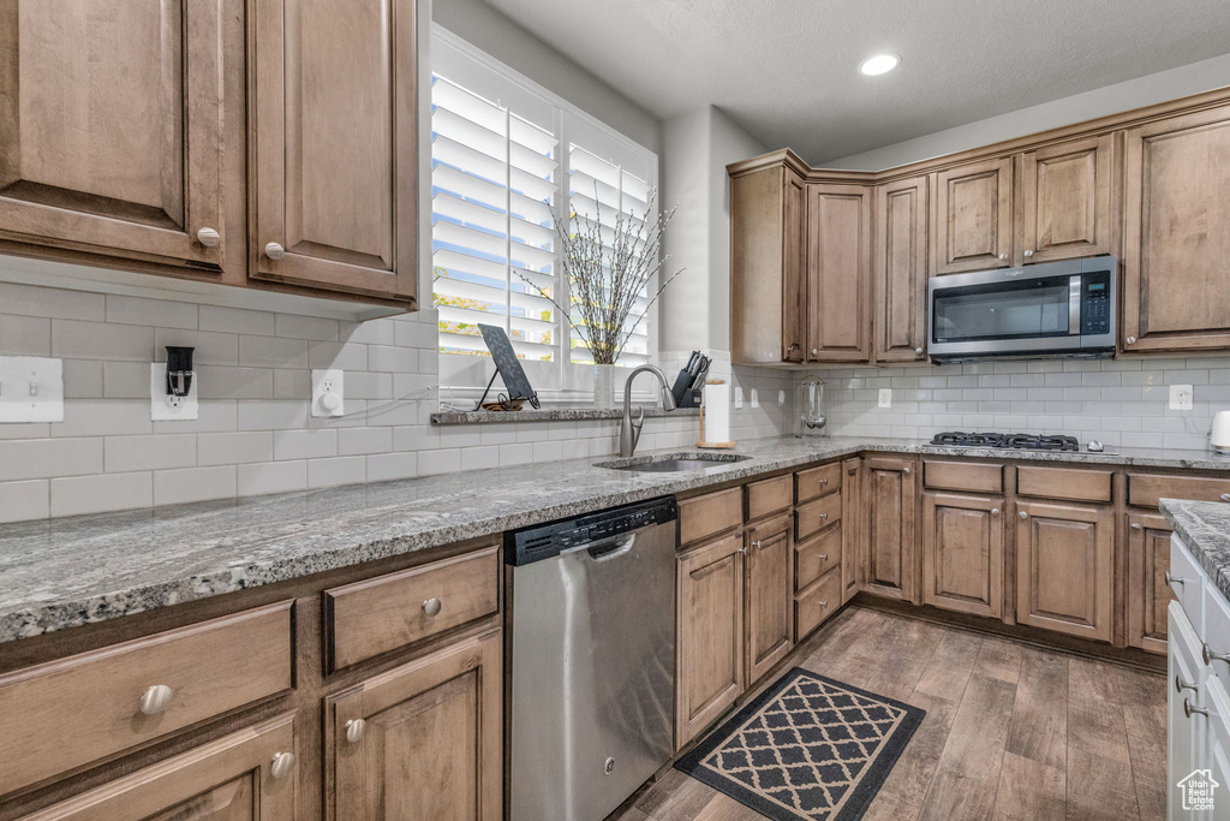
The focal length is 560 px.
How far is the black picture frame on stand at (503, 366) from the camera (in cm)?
202.9
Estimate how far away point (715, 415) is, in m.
2.758
